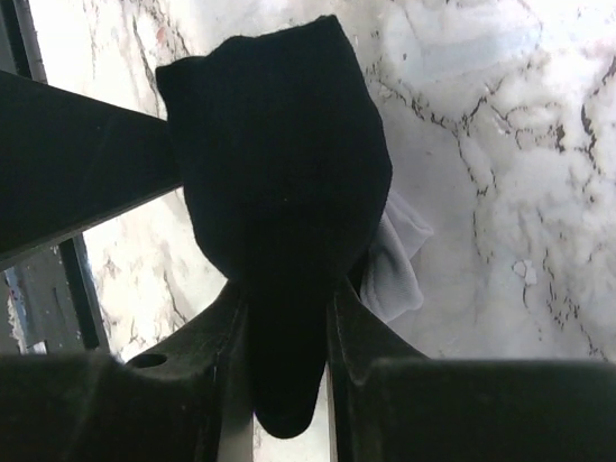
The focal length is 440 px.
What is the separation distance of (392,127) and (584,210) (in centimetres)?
5.8

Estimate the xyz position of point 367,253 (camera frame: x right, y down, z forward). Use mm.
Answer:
(18, 7, 135)

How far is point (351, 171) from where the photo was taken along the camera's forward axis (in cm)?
10.4

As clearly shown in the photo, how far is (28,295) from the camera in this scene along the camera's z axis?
0.285 m

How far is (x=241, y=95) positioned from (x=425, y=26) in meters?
0.063

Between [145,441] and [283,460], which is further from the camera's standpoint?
[283,460]

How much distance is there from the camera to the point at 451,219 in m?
0.131

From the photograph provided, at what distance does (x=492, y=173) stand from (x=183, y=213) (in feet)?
0.420

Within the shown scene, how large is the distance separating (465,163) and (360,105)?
0.042 m

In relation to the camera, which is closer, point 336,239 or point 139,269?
point 336,239

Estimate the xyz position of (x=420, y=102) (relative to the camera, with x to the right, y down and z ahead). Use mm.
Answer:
(33, -38, 129)

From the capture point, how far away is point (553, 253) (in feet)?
0.387

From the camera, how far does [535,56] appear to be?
0.111m

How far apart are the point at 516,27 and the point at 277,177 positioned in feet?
0.245

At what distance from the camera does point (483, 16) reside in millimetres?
115

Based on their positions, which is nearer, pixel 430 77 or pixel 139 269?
pixel 430 77

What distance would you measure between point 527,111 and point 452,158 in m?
0.023

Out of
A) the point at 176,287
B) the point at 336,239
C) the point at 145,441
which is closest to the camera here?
the point at 145,441

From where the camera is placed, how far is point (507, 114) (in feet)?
0.385

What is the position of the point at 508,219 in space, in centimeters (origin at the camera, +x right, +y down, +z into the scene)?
(5.7, -0.3, 12.2)

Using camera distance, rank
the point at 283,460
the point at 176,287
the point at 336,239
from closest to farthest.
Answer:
the point at 283,460
the point at 336,239
the point at 176,287

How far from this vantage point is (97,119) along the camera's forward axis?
11.5 cm

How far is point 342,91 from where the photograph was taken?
99mm
